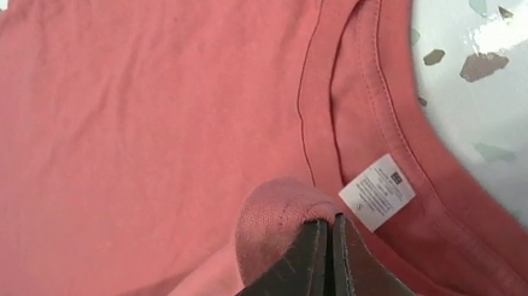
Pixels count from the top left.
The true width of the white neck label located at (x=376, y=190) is 31 mm.
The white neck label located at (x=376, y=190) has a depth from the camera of 235 mm.
